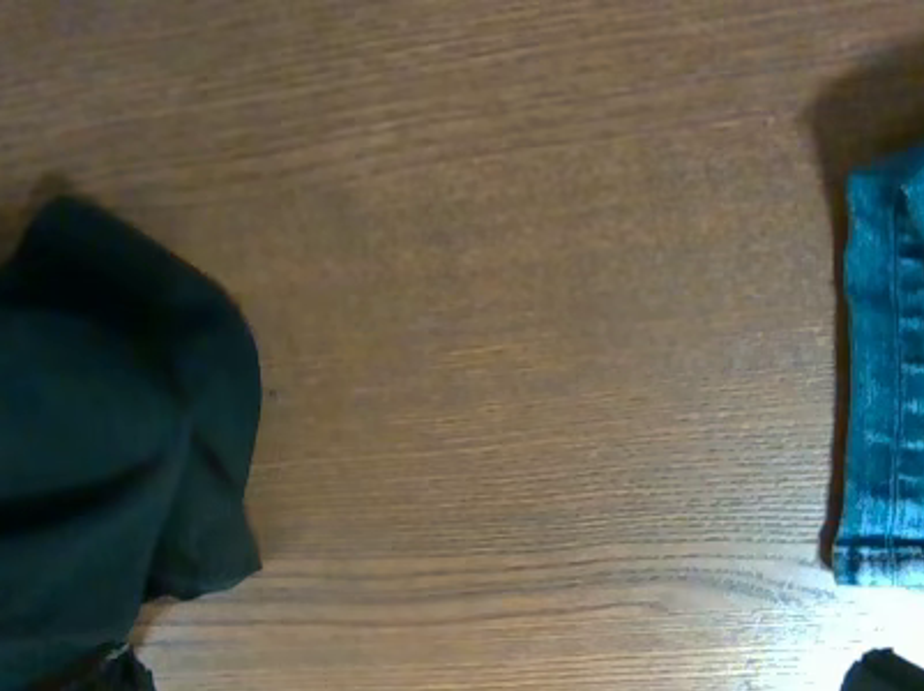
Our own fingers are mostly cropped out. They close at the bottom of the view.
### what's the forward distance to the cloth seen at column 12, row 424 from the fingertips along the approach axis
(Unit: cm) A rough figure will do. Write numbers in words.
Thirteen centimetres

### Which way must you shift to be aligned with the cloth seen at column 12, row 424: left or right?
Left

